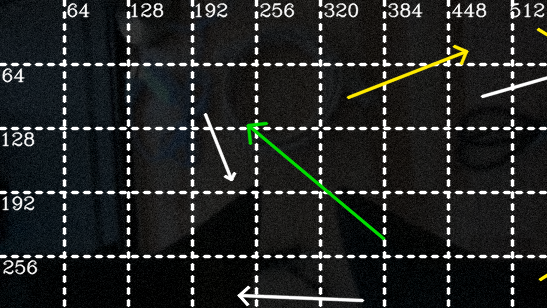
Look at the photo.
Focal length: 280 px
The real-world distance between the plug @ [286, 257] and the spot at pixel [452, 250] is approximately 0.262 m.
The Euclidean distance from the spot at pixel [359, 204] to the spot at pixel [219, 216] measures 0.044 m.
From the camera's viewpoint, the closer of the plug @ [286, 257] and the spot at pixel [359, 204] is the spot at pixel [359, 204].
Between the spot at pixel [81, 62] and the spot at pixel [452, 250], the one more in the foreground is the spot at pixel [452, 250].
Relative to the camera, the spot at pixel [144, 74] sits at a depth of 0.341 m.
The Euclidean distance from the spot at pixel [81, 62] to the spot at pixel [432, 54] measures 2.095 m.
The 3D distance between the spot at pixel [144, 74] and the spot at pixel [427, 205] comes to 0.350 m.
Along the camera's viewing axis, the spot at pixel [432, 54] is 0.253 m out.
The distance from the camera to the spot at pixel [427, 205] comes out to 0.260 m.
